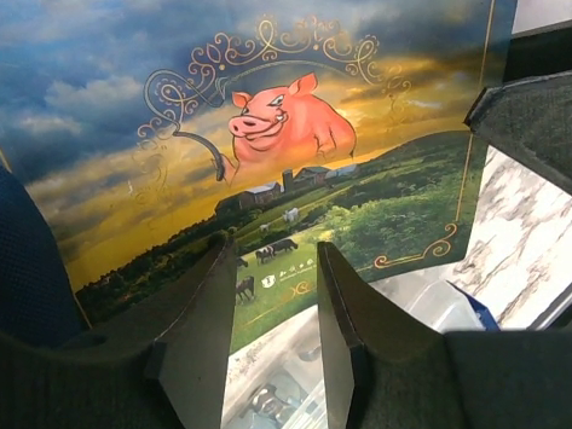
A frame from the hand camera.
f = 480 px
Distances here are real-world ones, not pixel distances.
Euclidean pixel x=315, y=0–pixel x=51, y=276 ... 9.6 cm
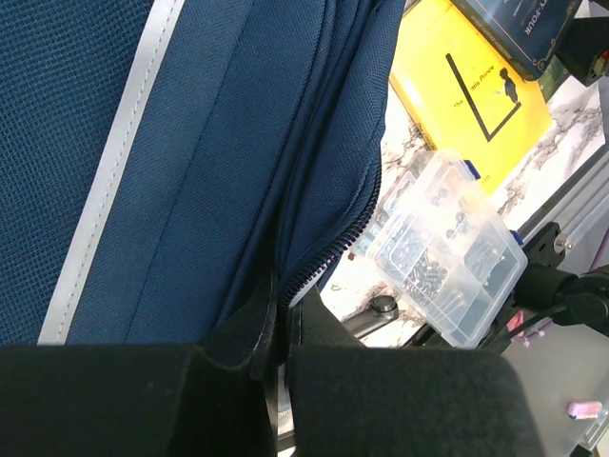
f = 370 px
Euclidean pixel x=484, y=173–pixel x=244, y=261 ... 34.6 cm
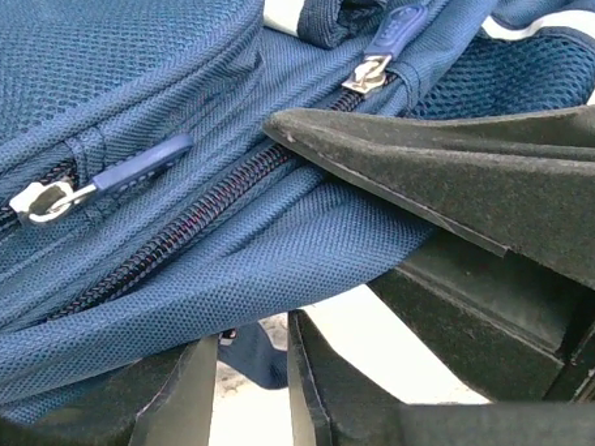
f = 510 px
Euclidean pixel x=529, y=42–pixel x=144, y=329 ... 14.9 cm
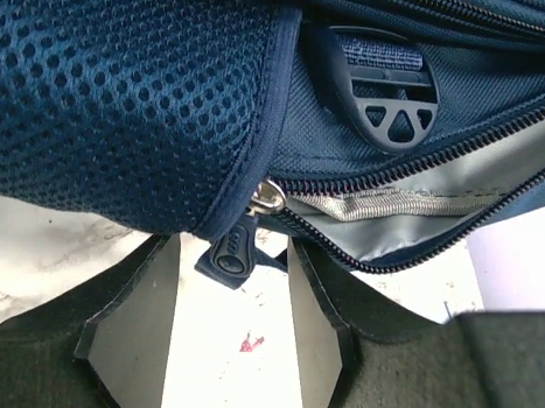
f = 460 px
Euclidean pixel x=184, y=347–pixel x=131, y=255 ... 15.5 cm
